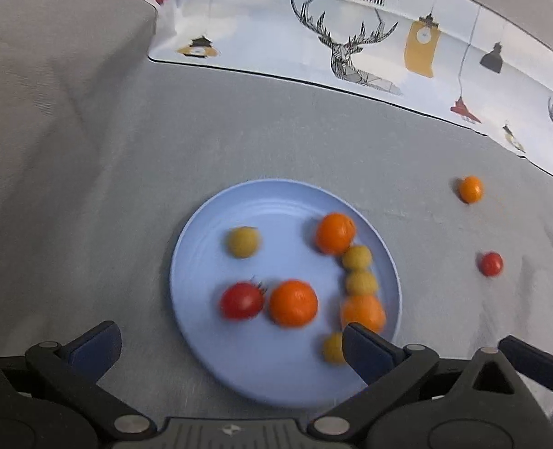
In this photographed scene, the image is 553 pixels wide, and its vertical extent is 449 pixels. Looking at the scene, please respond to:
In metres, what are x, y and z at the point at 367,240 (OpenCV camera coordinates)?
(0.085, 0.014, 0.309)

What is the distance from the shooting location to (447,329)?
301 millimetres

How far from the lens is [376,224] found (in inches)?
13.72

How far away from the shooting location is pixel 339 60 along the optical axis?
50.9 centimetres

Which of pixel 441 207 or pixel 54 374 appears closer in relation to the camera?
pixel 54 374

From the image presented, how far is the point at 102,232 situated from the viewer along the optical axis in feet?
0.870

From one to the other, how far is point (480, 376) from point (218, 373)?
17.4cm

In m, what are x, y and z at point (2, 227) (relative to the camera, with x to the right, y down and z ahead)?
(-0.160, -0.001, 0.152)

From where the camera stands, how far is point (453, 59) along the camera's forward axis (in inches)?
20.89

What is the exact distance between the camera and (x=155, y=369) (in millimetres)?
216

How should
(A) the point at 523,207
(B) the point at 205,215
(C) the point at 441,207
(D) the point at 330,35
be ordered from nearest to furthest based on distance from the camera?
(B) the point at 205,215 → (C) the point at 441,207 → (A) the point at 523,207 → (D) the point at 330,35

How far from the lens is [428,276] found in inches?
12.99

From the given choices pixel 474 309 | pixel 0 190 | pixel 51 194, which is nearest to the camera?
pixel 0 190

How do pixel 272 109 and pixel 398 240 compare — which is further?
pixel 272 109

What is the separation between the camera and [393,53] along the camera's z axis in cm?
53.4

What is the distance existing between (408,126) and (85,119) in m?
0.417

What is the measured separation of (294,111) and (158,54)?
20.8 cm

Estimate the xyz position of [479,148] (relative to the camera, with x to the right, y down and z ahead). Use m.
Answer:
(0.344, -0.130, 0.489)

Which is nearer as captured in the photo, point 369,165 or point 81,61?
point 81,61

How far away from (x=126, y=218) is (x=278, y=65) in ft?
1.066

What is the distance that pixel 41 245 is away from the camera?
0.201 meters

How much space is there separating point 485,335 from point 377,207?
0.188 metres

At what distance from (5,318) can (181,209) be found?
179 millimetres
